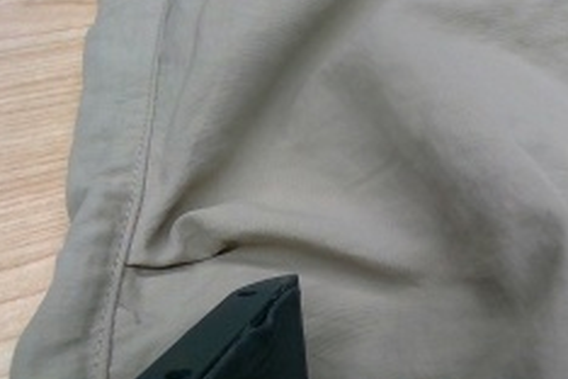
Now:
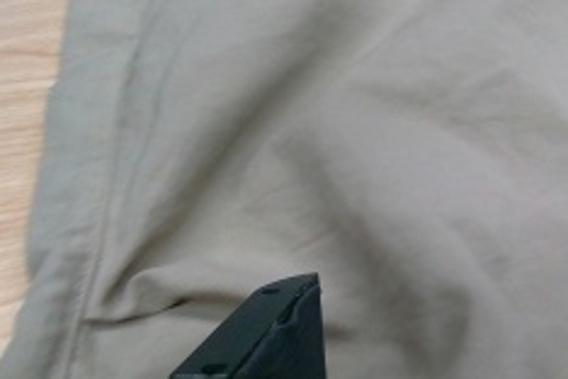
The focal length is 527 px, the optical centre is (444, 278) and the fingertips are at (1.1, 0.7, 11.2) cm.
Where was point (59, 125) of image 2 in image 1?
[97, 64]
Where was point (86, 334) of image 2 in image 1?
[130, 279]
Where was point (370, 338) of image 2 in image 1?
[438, 281]
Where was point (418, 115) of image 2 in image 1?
[482, 37]
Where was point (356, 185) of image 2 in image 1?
[418, 107]
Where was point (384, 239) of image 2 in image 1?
[454, 162]
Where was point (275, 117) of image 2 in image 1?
[324, 46]
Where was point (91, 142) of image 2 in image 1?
[130, 79]
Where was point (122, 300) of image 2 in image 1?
[167, 244]
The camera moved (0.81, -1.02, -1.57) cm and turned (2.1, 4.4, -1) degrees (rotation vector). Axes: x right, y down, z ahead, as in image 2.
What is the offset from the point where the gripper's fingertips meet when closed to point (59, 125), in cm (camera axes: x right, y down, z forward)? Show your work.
Same point in image 1: (97, 64)
Lens distortion: small
Corrected for the turn = (97, 64) rotated by (-2.1, -4.4, 1) degrees = (45, 68)
Disparity in y = 68 - 125 = -57 px
Pixels from centre = 68 - 278 = -210 px
Depth = (focal length * move down - pixels from centre * move ahead) / disparity = (527 * (-1.02) - (-210) * (-1.57)) / (-57) = (-537.54 - 329.7) / (-57) = -867.24 / (-57) = 15.2 cm
Right of the camera = (x - centre x) * depth / focal length = (59 - 444) * 15.2 / 527 = -11.1 cm
Down from the camera = (y - centre y) * depth / focal length = (125 - 278) * 15.2 / 527 = -4.4 cm
Offset = (right, down, depth) - fingertips = (-11.1, -4.4, 15.2) - (1.1, 0.7, 11.2) = (-12.2, -5.1, 4.0) cm
Between the fingers? no
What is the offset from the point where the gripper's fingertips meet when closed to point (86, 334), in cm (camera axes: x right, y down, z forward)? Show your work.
Same point in image 1: (130, 279)
Lens distortion: small
Corrected for the turn = (130, 279) rotated by (-2.1, -4.4, 1) degrees = (72, 293)
Disparity in y = 293 - 334 = -41 px
Pixels from centre = 293 - 278 = 15 px
Depth = (focal length * move down - pixels from centre * move ahead) / disparity = (527 * (-1.02) - 15 * (-1.57)) / (-41) = (-537.54 - (-23.55)) / (-41) = -513.99 / (-41) = 12.5 cm
Right of the camera = (x - centre x) * depth / focal length = (86 - 444) * 12.5 / 527 = -8.5 cm
Down from the camera = (y - centre y) * depth / focal length = (334 - 278) * 12.5 / 527 = 1.3 cm
Offset = (right, down, depth) - fingertips = (-8.5, 1.3, 12.5) - (1.1, 0.7, 11.2) = (-9.6, 0.6, 1.3) cm
Between the fingers? no
